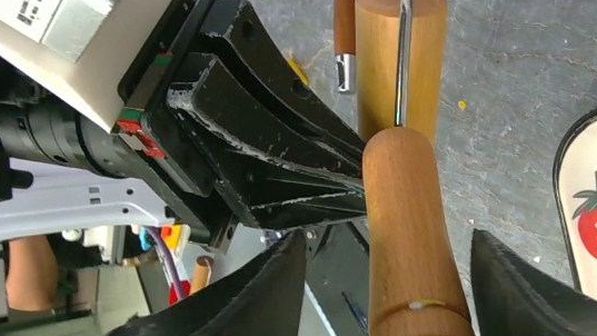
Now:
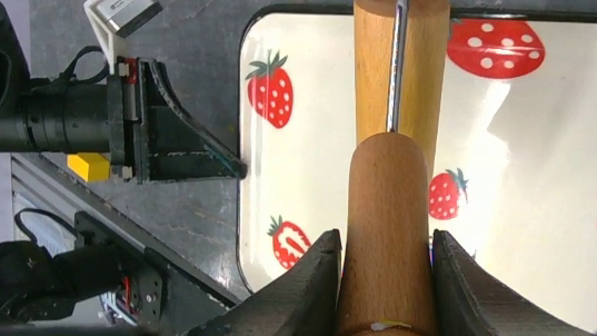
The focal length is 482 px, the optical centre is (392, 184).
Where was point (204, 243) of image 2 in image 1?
hidden
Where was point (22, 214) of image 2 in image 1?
hidden
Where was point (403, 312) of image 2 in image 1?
moved
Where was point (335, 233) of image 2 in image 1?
moved
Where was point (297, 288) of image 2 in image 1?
on the gripper
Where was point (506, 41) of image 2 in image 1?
out of view
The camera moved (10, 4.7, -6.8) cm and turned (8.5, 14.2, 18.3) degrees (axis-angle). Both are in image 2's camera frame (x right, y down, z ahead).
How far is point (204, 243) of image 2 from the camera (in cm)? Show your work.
Same point in image 1: hidden, so can't triangulate
Estimated depth ~ 51.0 cm
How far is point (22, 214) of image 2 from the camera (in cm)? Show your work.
Same point in image 1: hidden, so can't triangulate
Estimated depth ~ 75.2 cm
